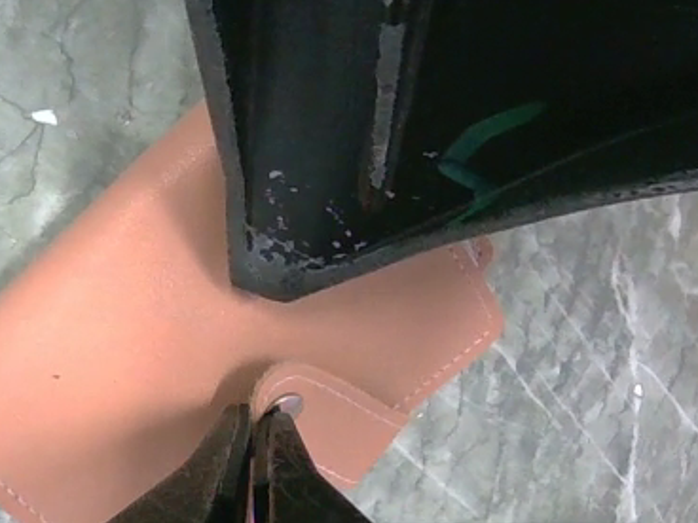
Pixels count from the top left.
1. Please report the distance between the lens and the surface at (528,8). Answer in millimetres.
about 86mm
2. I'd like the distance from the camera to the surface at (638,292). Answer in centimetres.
about 20.1cm
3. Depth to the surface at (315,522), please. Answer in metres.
about 0.085m
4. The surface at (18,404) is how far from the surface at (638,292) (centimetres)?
about 15.4cm
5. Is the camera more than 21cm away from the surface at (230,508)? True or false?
false
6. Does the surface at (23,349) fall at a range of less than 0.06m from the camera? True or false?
false
